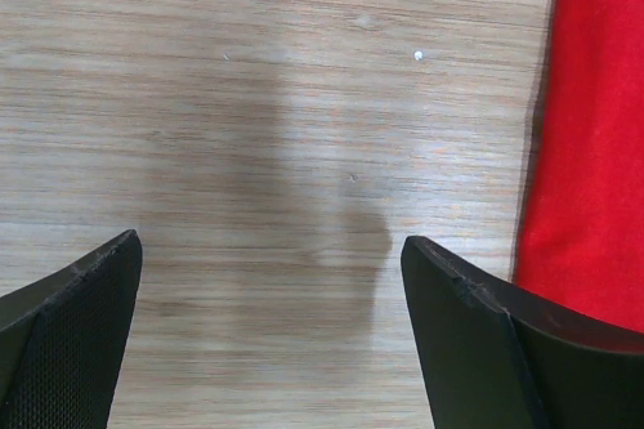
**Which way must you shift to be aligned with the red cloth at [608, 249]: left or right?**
Right.

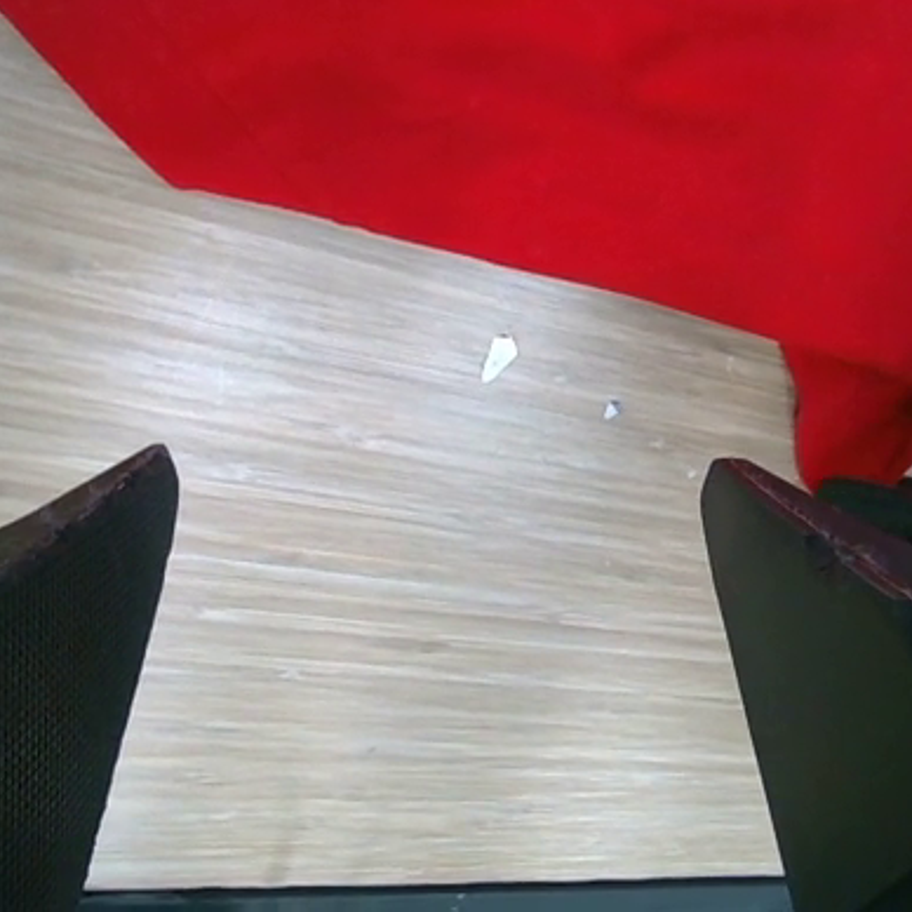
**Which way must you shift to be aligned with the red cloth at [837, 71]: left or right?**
Right.

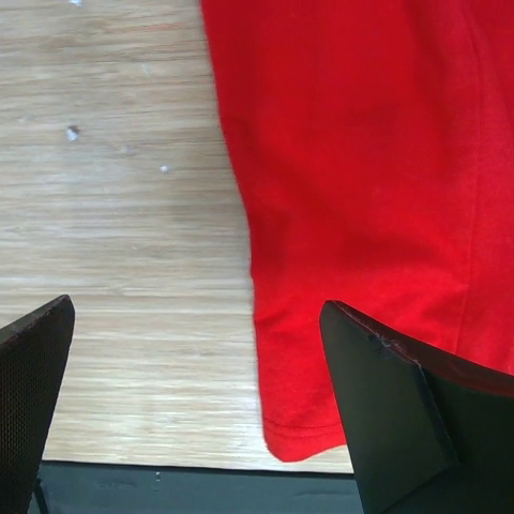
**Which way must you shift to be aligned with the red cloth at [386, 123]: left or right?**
Right.

